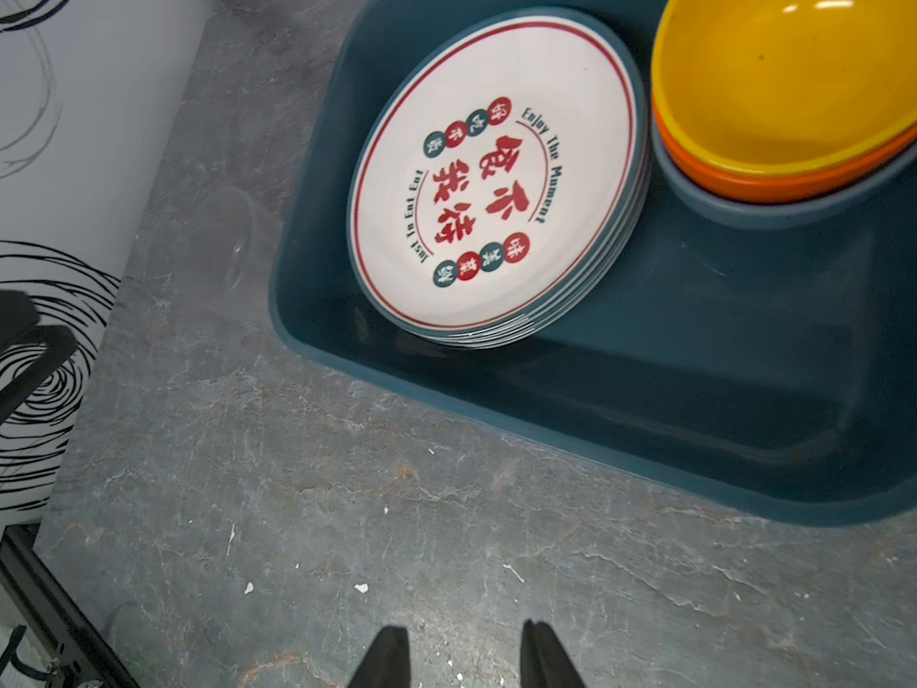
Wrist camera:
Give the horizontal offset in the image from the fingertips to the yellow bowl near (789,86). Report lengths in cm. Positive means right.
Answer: 15.3
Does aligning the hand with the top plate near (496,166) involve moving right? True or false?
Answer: True
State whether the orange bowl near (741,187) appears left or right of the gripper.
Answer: right
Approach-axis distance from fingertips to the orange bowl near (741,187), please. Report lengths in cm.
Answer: 14.3
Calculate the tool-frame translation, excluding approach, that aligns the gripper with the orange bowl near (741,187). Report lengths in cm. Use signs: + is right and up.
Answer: 12.3, 7.5
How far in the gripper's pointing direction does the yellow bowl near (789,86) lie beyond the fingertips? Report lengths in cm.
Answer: 17.5
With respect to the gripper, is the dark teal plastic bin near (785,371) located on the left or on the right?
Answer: right
